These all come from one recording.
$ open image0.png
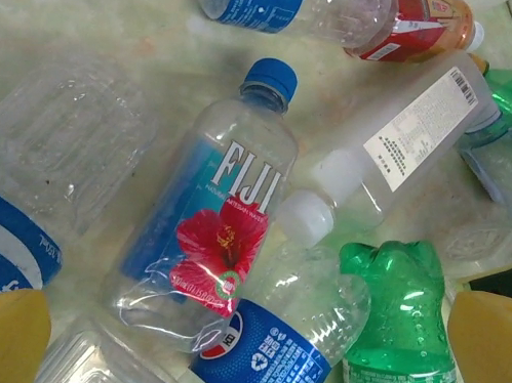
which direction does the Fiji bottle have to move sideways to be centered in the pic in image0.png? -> Right.
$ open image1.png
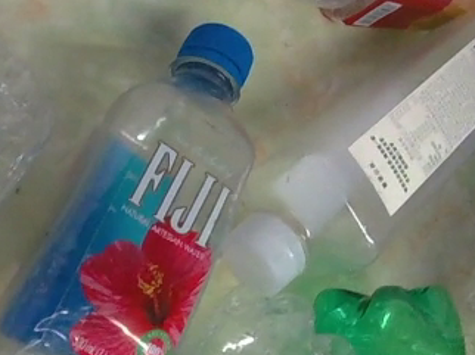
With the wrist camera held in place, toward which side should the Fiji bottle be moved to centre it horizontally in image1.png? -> Right.
